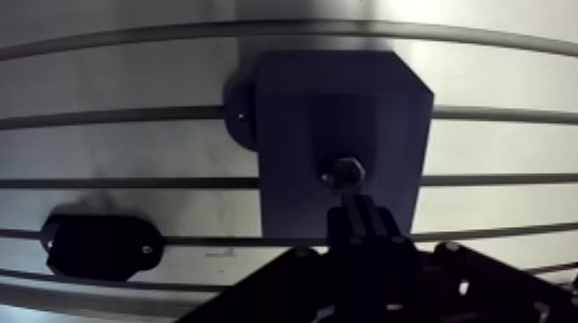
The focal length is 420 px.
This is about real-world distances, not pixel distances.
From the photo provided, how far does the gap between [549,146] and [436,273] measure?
21.1 cm

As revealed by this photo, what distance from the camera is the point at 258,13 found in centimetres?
21.3

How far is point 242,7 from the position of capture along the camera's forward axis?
212 mm

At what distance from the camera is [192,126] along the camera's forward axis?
247 millimetres

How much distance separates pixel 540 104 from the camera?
24.0 cm

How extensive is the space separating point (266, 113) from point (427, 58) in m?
0.11

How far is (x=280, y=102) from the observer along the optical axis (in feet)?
0.55

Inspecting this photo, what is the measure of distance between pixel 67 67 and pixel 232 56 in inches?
4.08

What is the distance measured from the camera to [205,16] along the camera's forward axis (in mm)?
213

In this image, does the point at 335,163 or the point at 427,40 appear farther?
the point at 427,40

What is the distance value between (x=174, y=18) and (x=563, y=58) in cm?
24.3

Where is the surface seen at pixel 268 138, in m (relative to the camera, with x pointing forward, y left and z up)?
(0.174, 0.008, 0.010)

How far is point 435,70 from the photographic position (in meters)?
0.23

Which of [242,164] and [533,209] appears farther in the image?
[533,209]

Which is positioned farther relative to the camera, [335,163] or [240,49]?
[240,49]

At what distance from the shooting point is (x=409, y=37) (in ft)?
0.73

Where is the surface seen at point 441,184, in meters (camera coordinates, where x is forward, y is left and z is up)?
(0.274, -0.105, -0.015)

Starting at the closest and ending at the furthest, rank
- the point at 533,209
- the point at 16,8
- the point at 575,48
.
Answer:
the point at 16,8
the point at 575,48
the point at 533,209

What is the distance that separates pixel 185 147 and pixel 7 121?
5.47 inches

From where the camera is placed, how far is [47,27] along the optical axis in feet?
0.69

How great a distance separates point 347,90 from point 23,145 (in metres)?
0.23

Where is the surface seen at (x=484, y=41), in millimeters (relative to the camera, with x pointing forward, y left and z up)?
(226, -119, 74)

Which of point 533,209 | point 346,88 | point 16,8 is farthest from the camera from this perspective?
point 533,209
